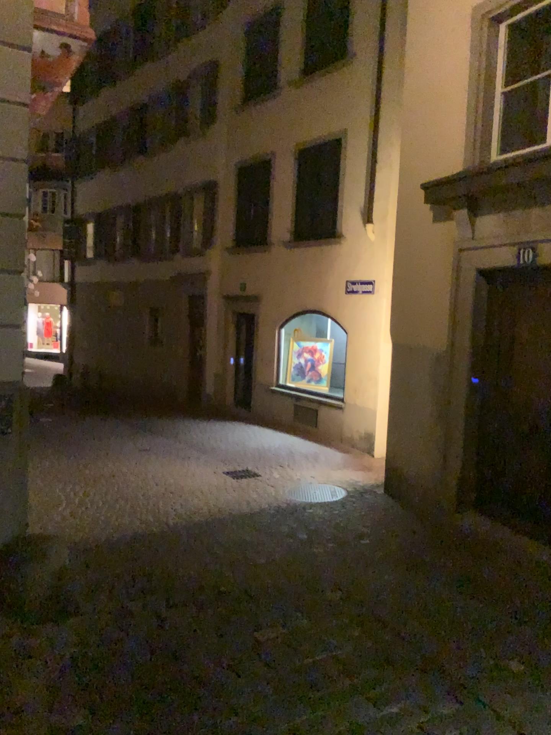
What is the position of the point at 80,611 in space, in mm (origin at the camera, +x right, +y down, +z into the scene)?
(-1151, 1496, 3643)

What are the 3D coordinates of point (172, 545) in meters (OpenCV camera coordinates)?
(-0.80, 1.46, 4.81)

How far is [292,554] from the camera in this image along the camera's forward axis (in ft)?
15.4

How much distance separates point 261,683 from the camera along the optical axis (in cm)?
290

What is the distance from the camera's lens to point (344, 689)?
2.88m

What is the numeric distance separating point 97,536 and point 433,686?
2968mm

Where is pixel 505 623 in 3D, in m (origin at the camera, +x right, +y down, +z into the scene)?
(1.36, 1.55, 3.62)

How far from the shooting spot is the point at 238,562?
14.8 feet

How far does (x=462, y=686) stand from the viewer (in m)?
2.94

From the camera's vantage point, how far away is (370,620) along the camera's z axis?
360 centimetres

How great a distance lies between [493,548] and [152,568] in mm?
2629

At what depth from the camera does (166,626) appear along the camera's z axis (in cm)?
350

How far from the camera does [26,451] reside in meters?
3.63

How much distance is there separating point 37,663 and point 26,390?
1498 millimetres

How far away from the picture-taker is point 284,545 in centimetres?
486
